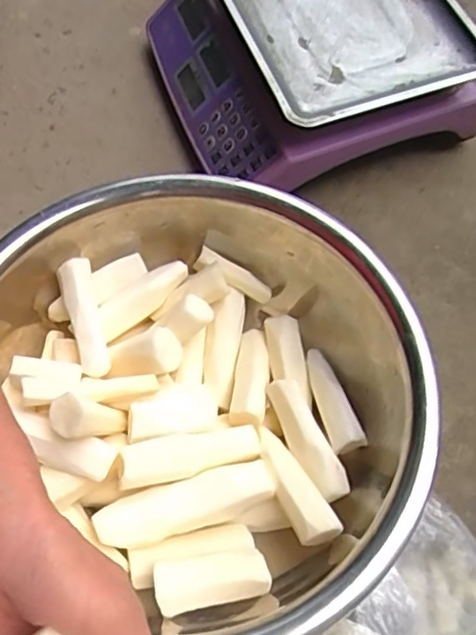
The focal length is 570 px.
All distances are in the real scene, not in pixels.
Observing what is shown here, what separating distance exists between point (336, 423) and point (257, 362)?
0.084m

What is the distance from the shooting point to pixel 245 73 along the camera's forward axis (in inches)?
20.58

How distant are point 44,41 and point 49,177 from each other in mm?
185

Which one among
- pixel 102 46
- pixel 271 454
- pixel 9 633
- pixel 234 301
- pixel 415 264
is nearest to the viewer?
pixel 9 633

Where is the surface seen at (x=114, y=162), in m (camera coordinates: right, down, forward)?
(-0.129, -0.161, 0.591)

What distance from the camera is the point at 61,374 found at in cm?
42.9

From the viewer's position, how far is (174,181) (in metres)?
0.458

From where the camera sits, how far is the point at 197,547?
40.5 cm

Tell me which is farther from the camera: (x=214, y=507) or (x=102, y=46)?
(x=102, y=46)

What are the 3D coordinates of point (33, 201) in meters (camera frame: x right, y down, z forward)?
(-0.209, -0.118, 0.575)

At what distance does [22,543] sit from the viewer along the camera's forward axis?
0.763 ft

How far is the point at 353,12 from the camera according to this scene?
0.551 m

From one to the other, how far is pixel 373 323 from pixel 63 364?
0.780ft

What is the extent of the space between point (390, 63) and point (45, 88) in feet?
1.199

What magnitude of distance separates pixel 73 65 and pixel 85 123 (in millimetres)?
77

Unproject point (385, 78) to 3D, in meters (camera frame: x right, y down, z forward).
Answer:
(0.130, -0.213, 0.522)

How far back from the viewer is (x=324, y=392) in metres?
0.462

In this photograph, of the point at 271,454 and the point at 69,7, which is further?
the point at 69,7

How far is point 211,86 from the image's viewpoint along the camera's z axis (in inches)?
22.31

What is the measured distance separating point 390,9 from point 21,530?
0.553 metres

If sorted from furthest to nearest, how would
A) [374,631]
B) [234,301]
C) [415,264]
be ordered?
1. [415,264]
2. [234,301]
3. [374,631]

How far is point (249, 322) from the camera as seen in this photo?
0.527 meters
